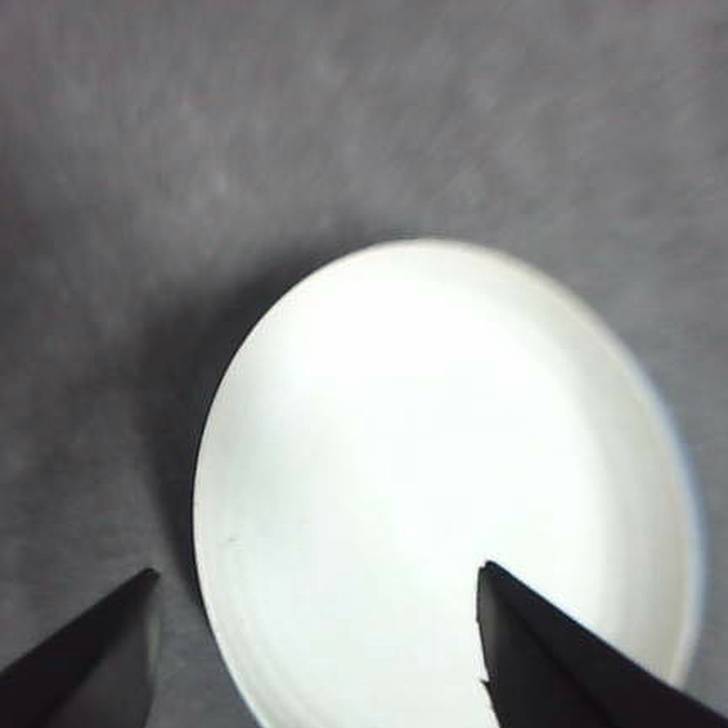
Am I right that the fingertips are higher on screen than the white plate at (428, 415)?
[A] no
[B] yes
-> A
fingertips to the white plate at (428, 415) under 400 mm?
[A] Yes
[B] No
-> A
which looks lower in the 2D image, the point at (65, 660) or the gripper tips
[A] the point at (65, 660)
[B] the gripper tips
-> A
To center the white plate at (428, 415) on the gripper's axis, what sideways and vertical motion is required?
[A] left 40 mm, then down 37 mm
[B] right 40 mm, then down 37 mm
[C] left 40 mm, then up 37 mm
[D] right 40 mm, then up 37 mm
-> B
